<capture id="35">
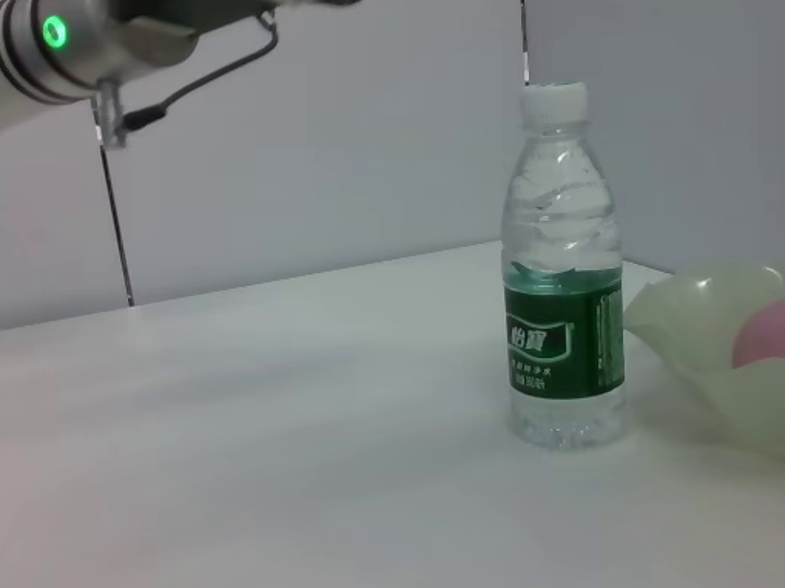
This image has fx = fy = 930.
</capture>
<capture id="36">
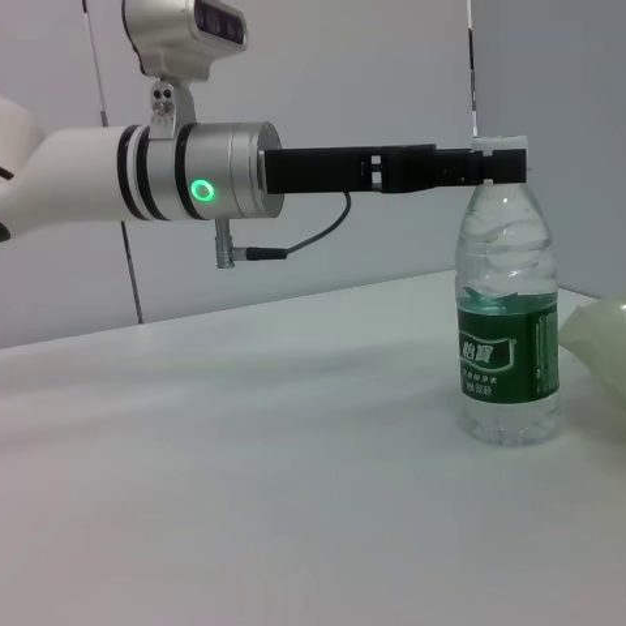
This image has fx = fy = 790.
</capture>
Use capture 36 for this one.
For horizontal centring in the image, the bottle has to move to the left.
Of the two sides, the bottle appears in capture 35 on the right.
